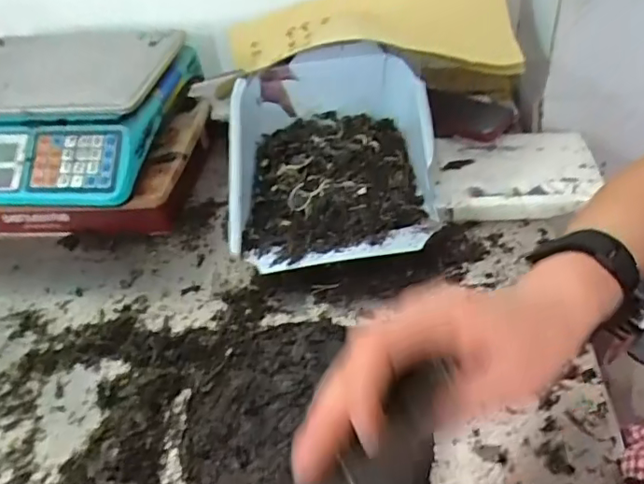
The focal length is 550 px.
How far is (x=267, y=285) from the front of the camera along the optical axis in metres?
0.636

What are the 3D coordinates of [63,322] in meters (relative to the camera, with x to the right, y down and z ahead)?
(-0.294, 0.092, 0.623)

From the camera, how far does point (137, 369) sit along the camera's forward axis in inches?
22.40

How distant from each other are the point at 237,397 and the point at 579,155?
52.6cm

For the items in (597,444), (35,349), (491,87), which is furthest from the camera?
(491,87)

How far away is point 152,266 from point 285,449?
0.336 m

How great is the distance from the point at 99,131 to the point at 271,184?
0.710 feet

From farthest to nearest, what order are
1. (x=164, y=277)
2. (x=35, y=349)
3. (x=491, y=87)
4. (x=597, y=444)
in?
(x=491, y=87) → (x=164, y=277) → (x=35, y=349) → (x=597, y=444)

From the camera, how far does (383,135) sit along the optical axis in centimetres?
70.0

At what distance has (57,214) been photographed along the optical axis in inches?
28.02

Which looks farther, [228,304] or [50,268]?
[50,268]

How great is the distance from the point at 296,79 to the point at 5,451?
1.658ft

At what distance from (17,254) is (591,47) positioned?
799mm

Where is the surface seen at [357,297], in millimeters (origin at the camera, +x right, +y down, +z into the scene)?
(40, 63, 616)

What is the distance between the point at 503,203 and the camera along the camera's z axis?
0.665m

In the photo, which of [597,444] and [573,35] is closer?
[597,444]

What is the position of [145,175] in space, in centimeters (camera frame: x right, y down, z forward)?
(-23.4, -8.8, 72.4)

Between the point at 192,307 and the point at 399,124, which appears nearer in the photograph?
the point at 192,307

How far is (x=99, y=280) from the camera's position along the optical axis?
0.670 metres

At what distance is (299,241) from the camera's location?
0.622m

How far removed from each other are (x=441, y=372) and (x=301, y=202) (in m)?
0.422

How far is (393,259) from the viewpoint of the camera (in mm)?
609

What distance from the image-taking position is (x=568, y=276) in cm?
31.3
